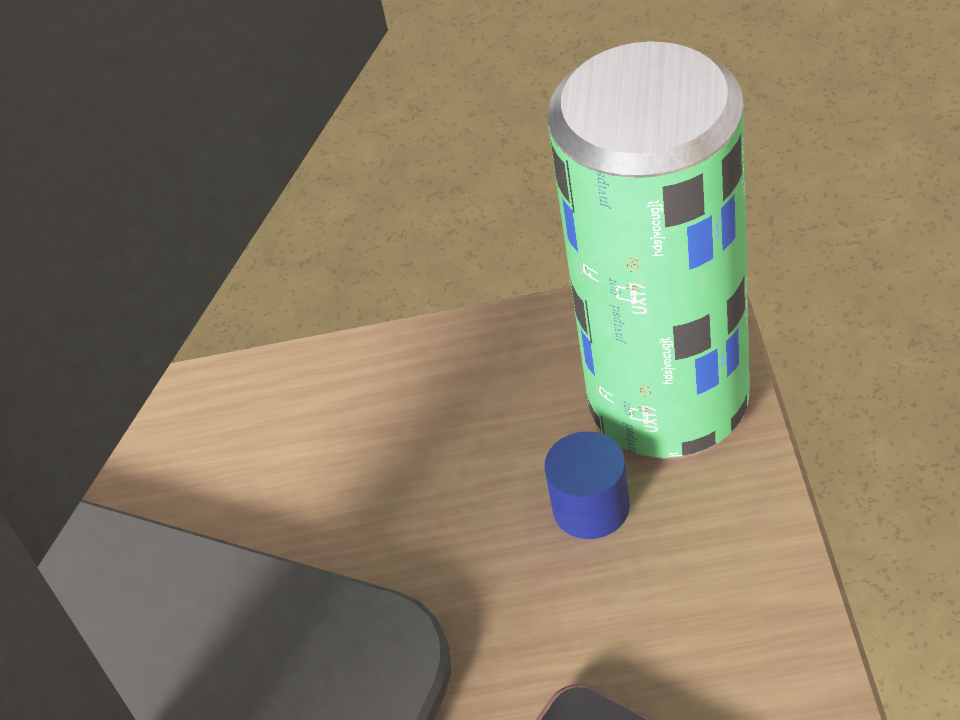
width (the can at (656, 243)): 52 millimeters.
the cylinder at (587, 484) measured width: 24 millimeters.
Euclidean the can at (656, 243)–the cylinder at (587, 484): 87 millimeters.
